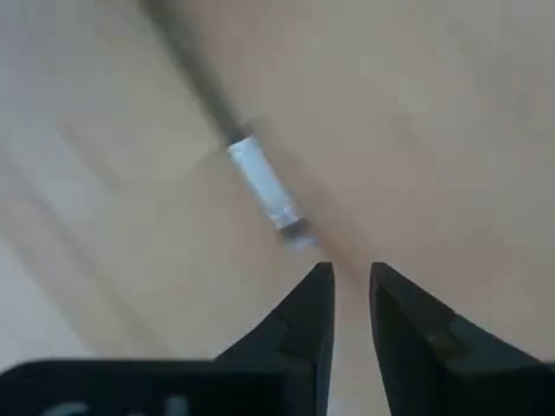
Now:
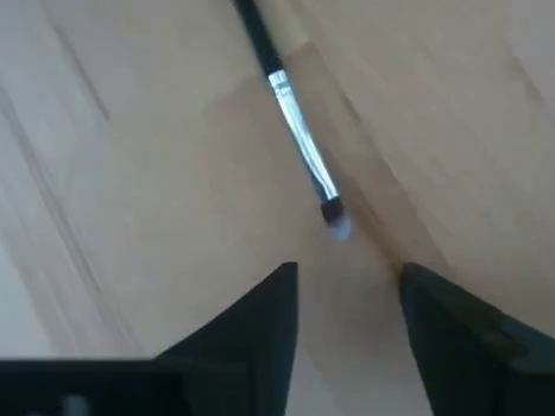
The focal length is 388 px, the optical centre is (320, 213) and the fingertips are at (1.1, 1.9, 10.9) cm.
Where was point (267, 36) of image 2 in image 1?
[227, 114]
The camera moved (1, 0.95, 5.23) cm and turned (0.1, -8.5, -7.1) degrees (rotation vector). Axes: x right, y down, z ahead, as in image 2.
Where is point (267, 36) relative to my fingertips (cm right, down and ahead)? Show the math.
Match in image 1: (227, 114)
Lens distortion: small
Corrected for the turn = (227, 114) rotated by (-0.1, 8.5, 7.1) degrees = (299, 110)
Shift in y = 110 - 36 = 74 px
Pixels from centre = 110 - 213 = -103 px
Depth = (focal length × move down - pixels from centre × move ahead) / shift = (388 × 0.95 - (-103) × 5.23) / 74 = (368.6 - (-538.69)) / 74 = 907.29 / 74 = 12.3 cm
Right of the camera = (x - centre x) × depth / focal length = (267 - 320) × 12.3 / 388 = -1.7 cm
Down from the camera = (y - centre y) × depth / focal length = (36 - 213) × 12.3 / 388 = -5.6 cm
Offset = (right, down, depth) - fingertips = (-1.7, -5.6, 12.3) - (1.1, 1.9, 10.9) = (-2.8, -7.5, 1.4) cm
Would closing now pinch that exact spot? no
